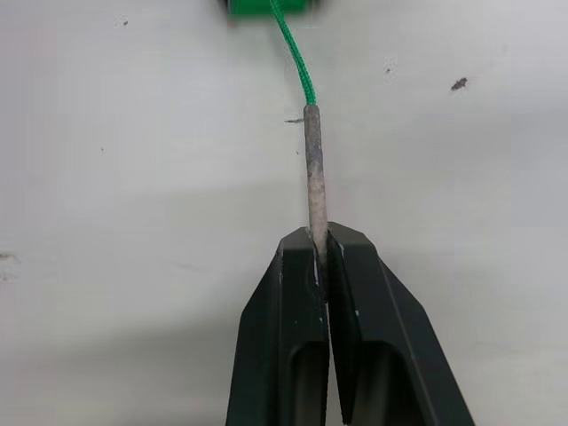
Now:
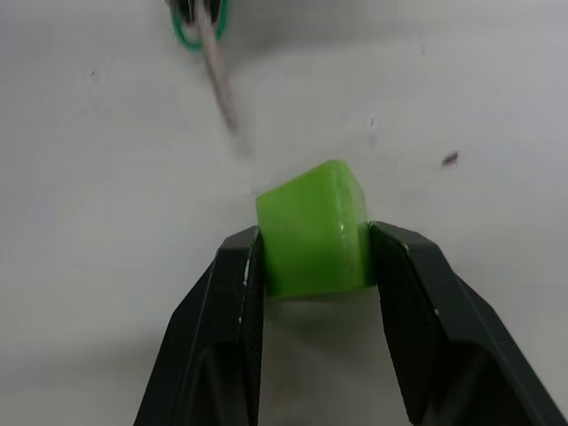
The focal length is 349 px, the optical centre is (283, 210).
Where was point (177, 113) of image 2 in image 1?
[206, 63]
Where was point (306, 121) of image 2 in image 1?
[328, 64]
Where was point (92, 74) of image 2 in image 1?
[120, 31]
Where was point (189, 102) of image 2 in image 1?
[217, 52]
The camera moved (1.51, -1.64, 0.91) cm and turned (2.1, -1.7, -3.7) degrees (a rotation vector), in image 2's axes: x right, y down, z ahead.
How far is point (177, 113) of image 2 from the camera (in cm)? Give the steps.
Match in image 1: (206, 63)
Lens distortion: small
With the camera's turn undone = (206, 63) rotated by (-2.1, 1.7, 3.7) degrees = (227, 74)
Disparity in x = 227 - 177 = 50 px
Pixels from centre = 227 - 283 = -56 px
Depth = (focal length * move right - pixels from centre * move ahead) / disparity = (349 * 1.51 - (-56) * 0.91) / 50 = (526.99 - (-50.96)) / 50 = 577.95 / 50 = 11.6 cm
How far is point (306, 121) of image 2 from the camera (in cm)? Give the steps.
Match in image 1: (328, 64)
Lens distortion: small
With the camera's turn undone = (328, 64) rotated by (-2.1, 1.7, 3.7) degrees = (347, 82)
Disparity in x = 347 - 306 = 41 px
Pixels from centre = 347 - 283 = 64 px
Depth = (focal length * move right - pixels from centre * move ahead) / disparity = (349 * 1.51 - 64 * 0.91) / 41 = (526.99 - 58.24) / 41 = 468.75 / 41 = 11.4 cm
